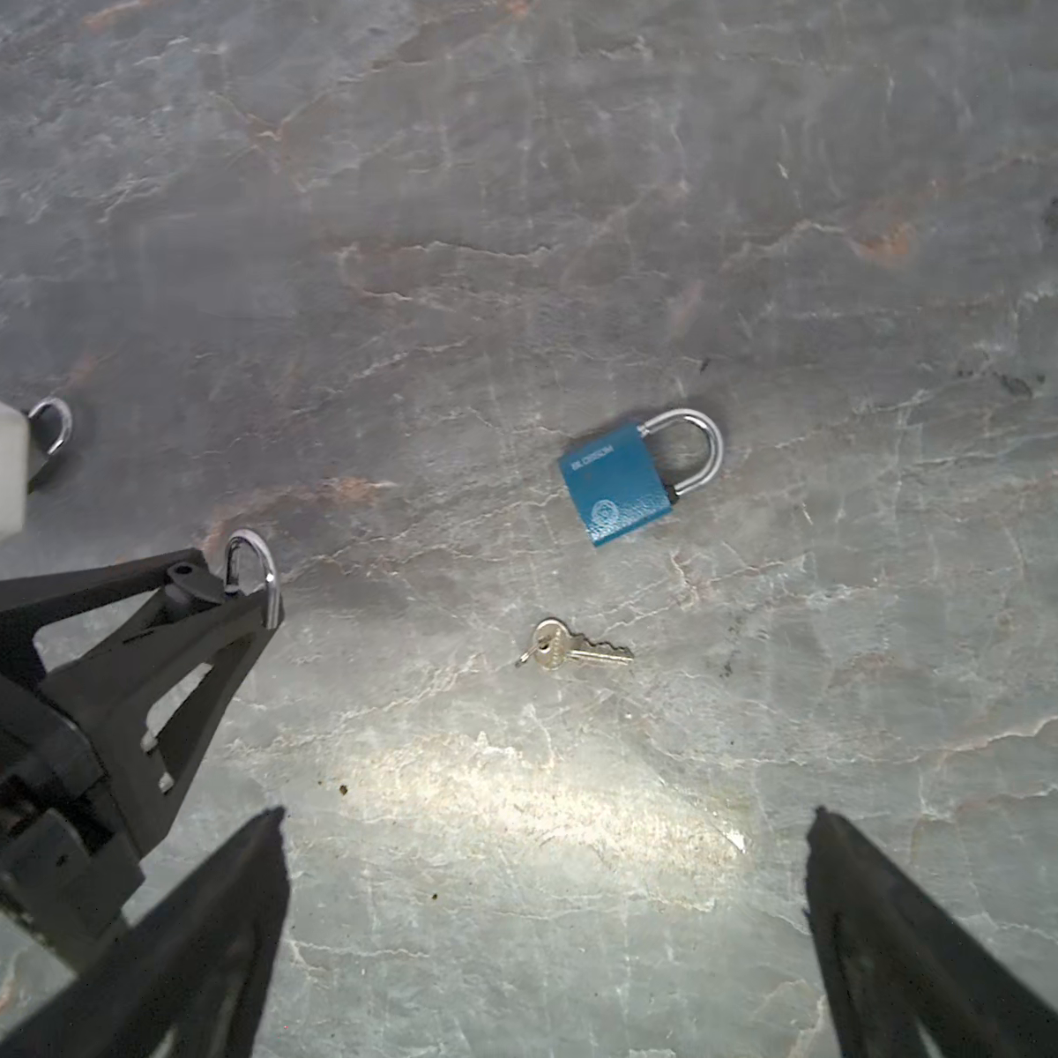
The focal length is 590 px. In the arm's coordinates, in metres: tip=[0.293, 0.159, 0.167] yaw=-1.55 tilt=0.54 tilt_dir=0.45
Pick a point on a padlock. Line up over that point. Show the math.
Padlock: at (620, 494)
Going straight down, the gripper lands at: (630, 647)
Gap right in the image ≈ -0.002 m
Gap up in the image ≈ 0.059 m
Image right, in the arm's axes = (cos(yaw), sin(yaw)) = (cos(-1.55), sin(-1.55)) = (0.021, -1.000)
Image up, in the arm's axes = (-sin(yaw), cos(yaw)) = (1.000, 0.021)
Move = gap right · image right + gap up · image up = -0.002 · (0.021, -1.000) + 0.059 · (1.000, 0.021) = (0.059, 0.003) m
Goal = tip + move = (0.293, 0.159) + (0.059, 0.003) = (0.352, 0.162) m
Length of the move = √(0.059² + 0.003²) = 0.059 m
Already lined up (within 0.02 m)? 0.059 ≥ 0.02, so no
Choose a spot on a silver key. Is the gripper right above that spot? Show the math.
Silver key: at (555, 644)
Going straight down, the gripper lands at: (630, 647)
Gap right in the image ≈ -0.031 m
Gap up in the image ≈ 0.000 m
Image right, in the arm's axes = (cos(yaw), sin(yaw)) = (cos(-1.55), sin(-1.55)) = (0.021, -1.000)
Image up, in the arm's axes = (-sin(yaw), cos(yaw)) = (1.000, 0.021)
Move = gap right · image right + gap up · image up = -0.031 · (0.021, -1.000) + 0.000 · (1.000, 0.021) = (-0.001, 0.031) m
Goal = tip + move = (0.293, 0.159) + (-0.001, 0.031) = (0.292, 0.190) m
Length of the move = √((-0.001)² + 0.031²) = 0.031 m
Lined up (within 0.02 m)? 0.031 ≥ 0.02, so no
